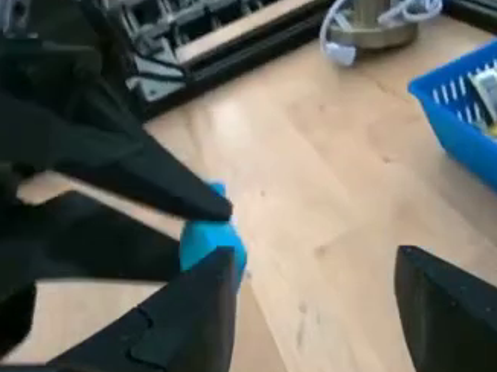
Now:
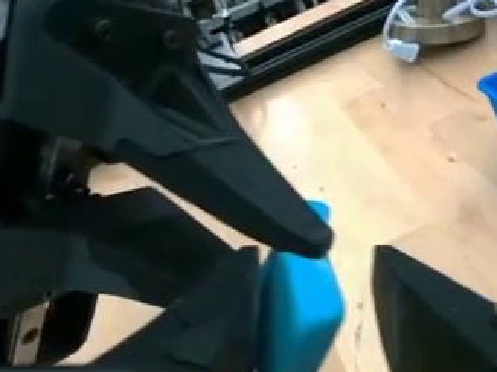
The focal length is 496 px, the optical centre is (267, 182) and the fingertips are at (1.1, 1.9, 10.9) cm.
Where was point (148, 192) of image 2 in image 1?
[74, 196]
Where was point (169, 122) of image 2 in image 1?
[90, 137]
